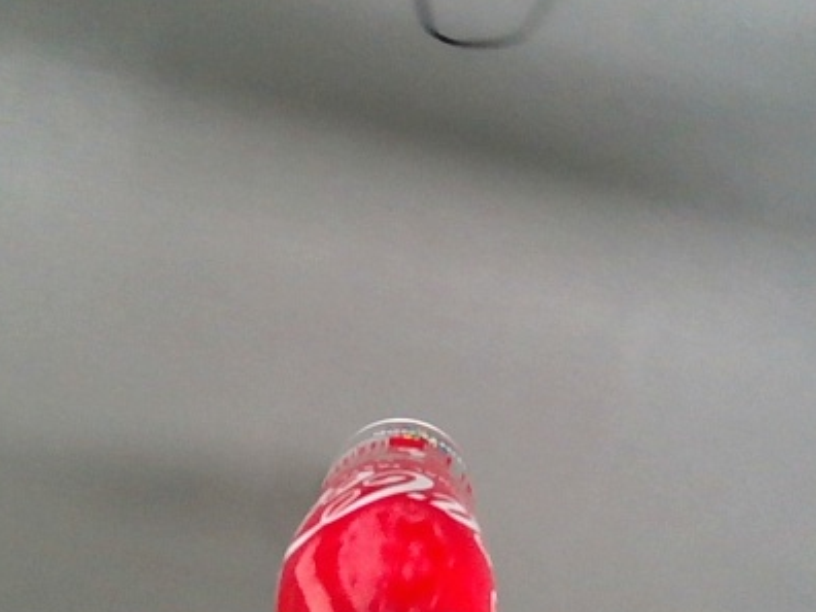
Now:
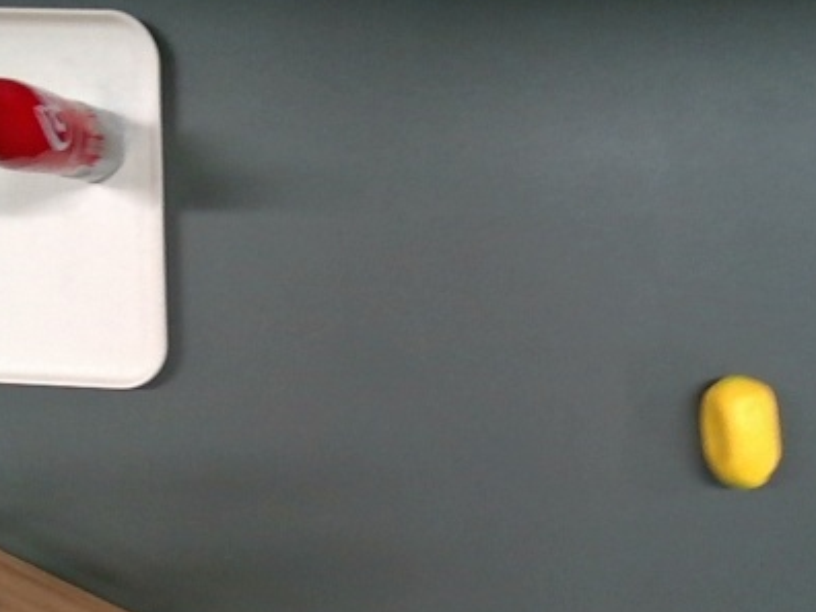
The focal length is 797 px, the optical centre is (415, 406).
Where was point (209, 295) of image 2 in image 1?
out of view
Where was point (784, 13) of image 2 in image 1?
[459, 167]
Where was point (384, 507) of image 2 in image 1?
[40, 515]
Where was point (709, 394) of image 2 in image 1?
hidden
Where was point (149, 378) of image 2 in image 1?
out of view
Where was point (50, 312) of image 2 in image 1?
out of view
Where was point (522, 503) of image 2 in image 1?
[164, 539]
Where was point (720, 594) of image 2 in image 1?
out of view
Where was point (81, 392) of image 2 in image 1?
out of view
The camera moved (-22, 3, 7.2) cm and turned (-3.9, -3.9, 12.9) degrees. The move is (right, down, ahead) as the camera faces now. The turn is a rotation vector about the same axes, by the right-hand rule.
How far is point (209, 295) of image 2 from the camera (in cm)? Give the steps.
Same point in image 1: out of view, so can't triangulate
Depth ≈ 58.6 cm
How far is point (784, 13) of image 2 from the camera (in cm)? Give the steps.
Same point in image 1: (459, 167)
Lens distortion: small
Corrected for the turn = (459, 167) rotated by (3.9, 3.9, -12.9) degrees = (453, 96)
Disparity in x = 453 − 784 = -331 px
Pixels from centre = 453 − 415 = 38 px
Depth = (focal length × move right − pixels from centre × move ahead) / disparity = (797 × (-22) − 38 × 7.2) / (-331) = (-17534 − 273.6) / (-331) = -17807.6 / (-331) = 53.8 cm
